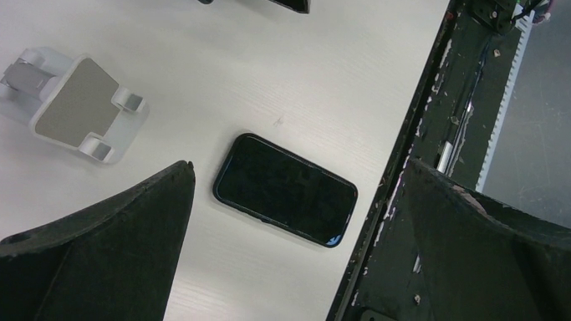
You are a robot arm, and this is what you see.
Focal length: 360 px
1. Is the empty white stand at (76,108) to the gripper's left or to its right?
left
